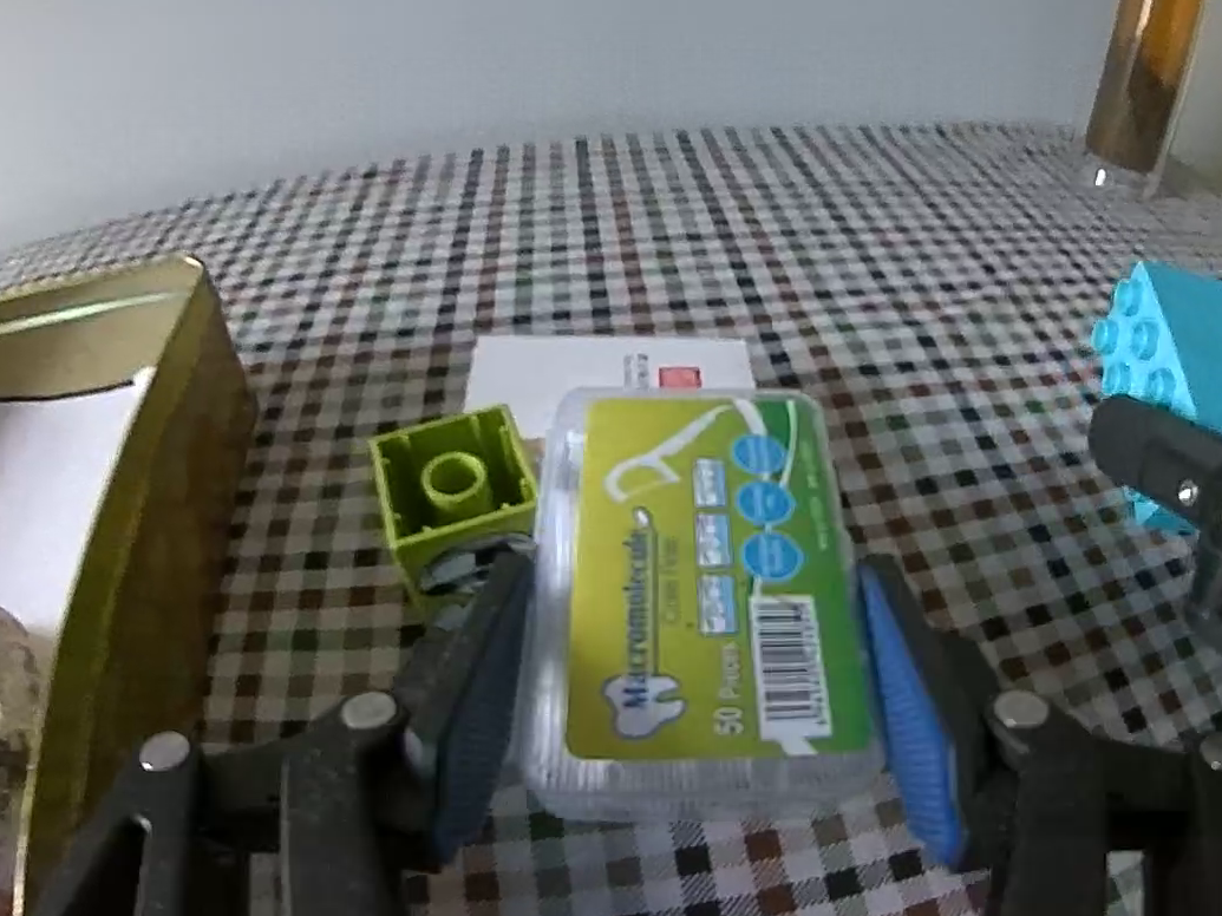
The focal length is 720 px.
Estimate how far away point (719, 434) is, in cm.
12.9
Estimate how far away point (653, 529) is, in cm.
11.3
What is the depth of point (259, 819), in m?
0.061
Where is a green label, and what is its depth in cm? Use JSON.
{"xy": [712, 590], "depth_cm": 10.6}
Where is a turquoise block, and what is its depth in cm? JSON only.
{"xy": [1177, 340], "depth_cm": 14.3}
